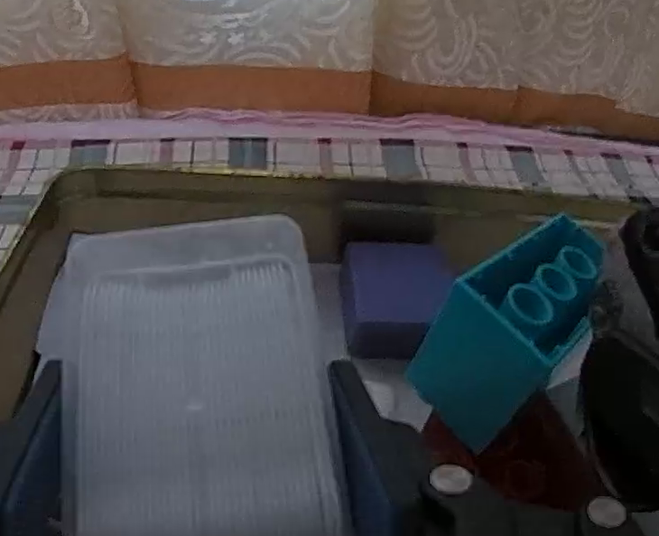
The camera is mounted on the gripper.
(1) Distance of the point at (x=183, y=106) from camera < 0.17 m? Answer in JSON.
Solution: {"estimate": false}
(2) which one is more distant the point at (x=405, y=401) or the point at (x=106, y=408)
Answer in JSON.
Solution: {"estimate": "point at (x=405, y=401)"}
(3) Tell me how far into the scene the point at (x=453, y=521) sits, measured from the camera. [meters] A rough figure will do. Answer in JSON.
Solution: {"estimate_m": 0.08}
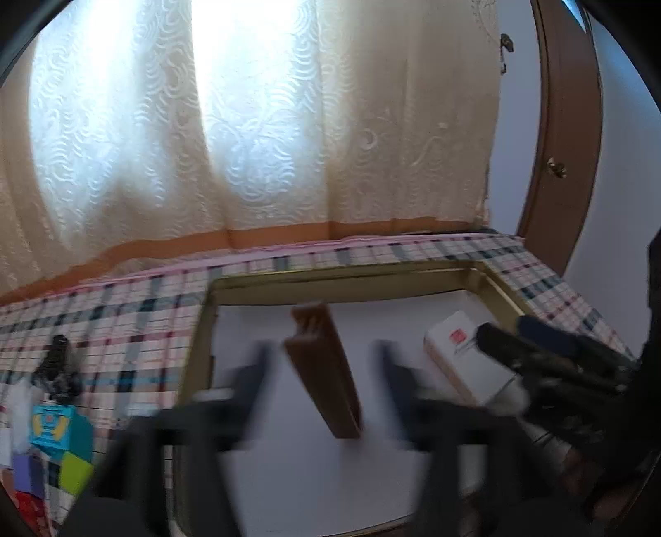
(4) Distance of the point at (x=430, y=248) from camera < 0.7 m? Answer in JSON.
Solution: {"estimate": true}
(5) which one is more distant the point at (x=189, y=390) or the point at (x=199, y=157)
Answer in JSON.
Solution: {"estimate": "point at (x=199, y=157)"}
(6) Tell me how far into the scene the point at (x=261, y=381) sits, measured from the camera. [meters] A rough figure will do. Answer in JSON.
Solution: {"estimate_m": 0.09}
